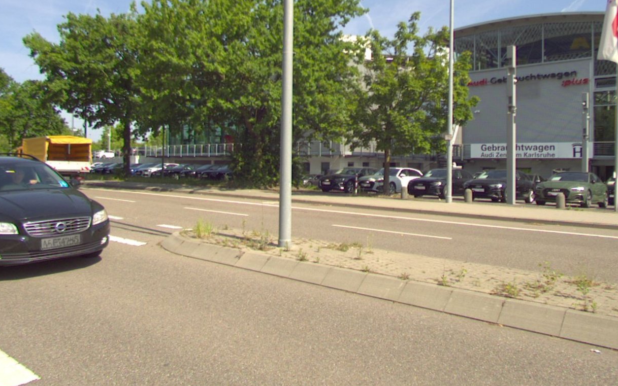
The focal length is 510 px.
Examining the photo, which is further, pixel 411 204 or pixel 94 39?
pixel 94 39

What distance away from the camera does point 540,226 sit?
42.4ft

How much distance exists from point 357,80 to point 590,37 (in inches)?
755

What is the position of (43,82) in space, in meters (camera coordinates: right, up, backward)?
(-17.42, 7.07, -32.96)

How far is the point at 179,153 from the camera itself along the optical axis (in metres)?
60.2

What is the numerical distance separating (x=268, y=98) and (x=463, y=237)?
17315mm

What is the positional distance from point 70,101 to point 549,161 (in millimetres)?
33728

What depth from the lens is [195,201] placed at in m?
20.0

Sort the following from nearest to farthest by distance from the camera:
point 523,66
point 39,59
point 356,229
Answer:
point 356,229 < point 39,59 < point 523,66

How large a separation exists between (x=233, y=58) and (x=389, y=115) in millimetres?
8615

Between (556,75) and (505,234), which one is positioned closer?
(505,234)

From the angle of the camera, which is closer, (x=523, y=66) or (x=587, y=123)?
(x=587, y=123)

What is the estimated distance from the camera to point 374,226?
1178 cm

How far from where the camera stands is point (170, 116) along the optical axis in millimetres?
27230

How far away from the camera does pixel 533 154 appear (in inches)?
1330

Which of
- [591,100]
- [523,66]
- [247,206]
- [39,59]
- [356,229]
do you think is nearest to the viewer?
[356,229]

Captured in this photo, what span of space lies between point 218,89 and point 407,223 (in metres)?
18.5

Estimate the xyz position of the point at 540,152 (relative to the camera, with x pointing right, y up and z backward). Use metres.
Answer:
(15.46, 2.60, -33.56)

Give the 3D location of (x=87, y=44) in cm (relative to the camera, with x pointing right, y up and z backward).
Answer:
(-1385, 905, -3113)

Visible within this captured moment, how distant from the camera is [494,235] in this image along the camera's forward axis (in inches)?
420

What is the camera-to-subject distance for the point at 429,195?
22.1 m

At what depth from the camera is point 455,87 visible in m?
19.4

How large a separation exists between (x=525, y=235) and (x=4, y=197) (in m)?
9.58
